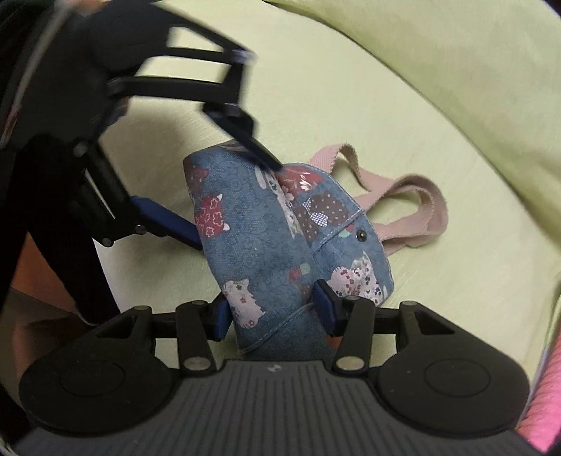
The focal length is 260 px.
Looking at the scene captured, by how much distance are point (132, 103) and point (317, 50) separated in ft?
1.166

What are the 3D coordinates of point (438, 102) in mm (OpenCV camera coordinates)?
(254, -210, 331)

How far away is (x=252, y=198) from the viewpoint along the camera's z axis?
0.132m

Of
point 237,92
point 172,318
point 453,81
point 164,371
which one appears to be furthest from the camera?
point 453,81

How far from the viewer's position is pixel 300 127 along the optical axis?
312 mm

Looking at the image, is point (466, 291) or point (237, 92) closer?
point (237, 92)

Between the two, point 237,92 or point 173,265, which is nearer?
point 237,92

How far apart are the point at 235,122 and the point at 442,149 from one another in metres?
0.363

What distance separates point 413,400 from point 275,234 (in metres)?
0.098

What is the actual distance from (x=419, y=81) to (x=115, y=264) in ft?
1.607

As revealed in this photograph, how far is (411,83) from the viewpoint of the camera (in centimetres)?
35.2

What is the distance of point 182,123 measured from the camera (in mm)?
289

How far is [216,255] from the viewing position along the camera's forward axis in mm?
123

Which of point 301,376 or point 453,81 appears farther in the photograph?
point 453,81

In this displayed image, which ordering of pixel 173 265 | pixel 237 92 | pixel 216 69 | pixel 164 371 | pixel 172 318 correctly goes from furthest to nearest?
pixel 216 69 → pixel 173 265 → pixel 237 92 → pixel 172 318 → pixel 164 371

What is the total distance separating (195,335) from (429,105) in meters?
0.460

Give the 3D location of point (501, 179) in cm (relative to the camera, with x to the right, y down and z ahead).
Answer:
(36.2, -8.6, 31.4)

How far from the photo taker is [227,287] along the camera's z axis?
119 millimetres

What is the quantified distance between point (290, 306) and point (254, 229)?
0.040 metres

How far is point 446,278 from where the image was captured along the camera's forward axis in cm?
25.4

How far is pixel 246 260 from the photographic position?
0.121 meters

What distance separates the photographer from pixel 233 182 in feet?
0.439

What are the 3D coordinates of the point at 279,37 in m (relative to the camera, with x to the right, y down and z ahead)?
(-0.006, -0.403, 0.434)
